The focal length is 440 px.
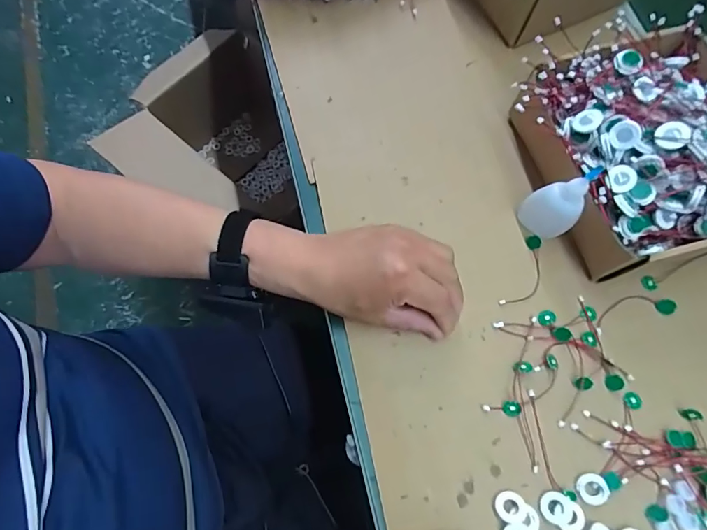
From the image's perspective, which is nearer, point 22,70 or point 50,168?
point 50,168

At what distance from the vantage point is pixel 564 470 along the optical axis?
1.262ft

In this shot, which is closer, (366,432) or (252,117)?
(366,432)

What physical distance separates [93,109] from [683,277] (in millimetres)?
1462

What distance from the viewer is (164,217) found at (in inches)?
14.94

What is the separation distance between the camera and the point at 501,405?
0.40 meters

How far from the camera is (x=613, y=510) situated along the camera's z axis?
1.239 feet

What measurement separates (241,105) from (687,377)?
1.23m

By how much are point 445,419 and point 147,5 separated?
1.63 metres

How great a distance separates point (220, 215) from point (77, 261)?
135 mm

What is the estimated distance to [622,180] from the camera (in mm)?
404

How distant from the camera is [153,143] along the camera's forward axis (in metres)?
0.98

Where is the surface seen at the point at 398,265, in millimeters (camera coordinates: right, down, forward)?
(35, 0, 356)

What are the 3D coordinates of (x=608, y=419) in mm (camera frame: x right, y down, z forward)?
(217, 133, 402)

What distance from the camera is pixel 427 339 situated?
413 mm

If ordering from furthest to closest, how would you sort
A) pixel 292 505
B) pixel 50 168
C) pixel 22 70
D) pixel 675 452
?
pixel 22 70 → pixel 292 505 → pixel 675 452 → pixel 50 168

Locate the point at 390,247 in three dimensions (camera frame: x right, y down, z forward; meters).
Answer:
(0.029, -0.014, 0.362)

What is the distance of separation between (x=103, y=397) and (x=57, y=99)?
1.28 metres

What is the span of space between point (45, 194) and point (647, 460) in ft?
1.80

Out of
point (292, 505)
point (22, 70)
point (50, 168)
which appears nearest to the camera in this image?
point (50, 168)

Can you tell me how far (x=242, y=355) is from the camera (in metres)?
0.55

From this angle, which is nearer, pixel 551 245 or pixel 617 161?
pixel 617 161

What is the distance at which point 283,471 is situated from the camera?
1.672 ft
